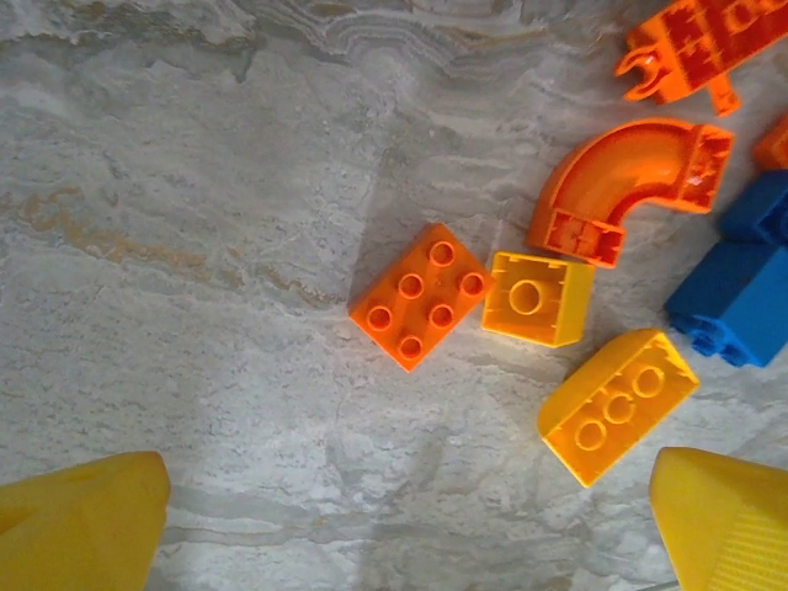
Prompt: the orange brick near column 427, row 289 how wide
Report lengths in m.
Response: 0.032 m.

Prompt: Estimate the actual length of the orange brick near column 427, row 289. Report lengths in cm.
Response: 4.7 cm.

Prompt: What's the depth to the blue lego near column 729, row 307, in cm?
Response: 18.3 cm.

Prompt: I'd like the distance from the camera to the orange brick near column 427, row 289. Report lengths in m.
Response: 0.176 m.

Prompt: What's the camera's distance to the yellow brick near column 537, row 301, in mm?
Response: 182 mm.

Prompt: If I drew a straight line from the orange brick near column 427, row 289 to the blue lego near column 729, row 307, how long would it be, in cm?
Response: 11.7 cm.

